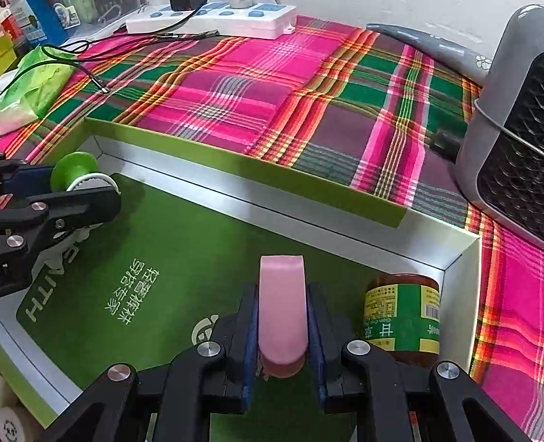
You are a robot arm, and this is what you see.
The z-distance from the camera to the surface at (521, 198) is 12 cm.
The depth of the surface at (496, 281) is 12 cm.
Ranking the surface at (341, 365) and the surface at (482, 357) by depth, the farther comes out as the surface at (482, 357).
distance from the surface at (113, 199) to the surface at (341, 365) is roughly 13 cm
